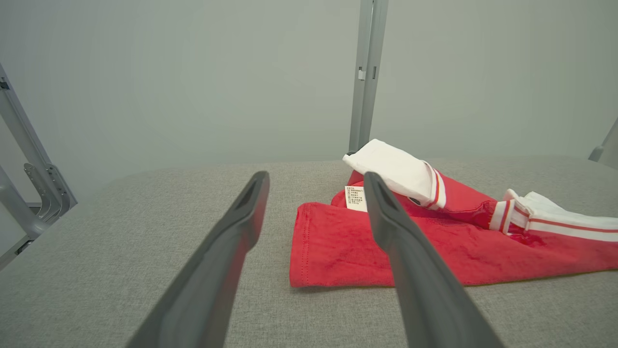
Operator: depth from camera for the spot at 172,82
[mm] Just the number.
Robot: 639
Operator: Along the optical axis, what's the offset from the spot at 508,248 to the spot at 242,34 in mm? Just the number.
Robot: 365
Operator: What's the z-distance of the spot at 495,220 from the camera in mm? Just the number.
Robot: 252
Operator: The spot at 298,289 or the spot at 255,229: which one is farther away from the camera?
Robot: spot at 298,289
Operator: Estimate depth: the spot at 356,309. [mm] Just the number.
Robot: 212
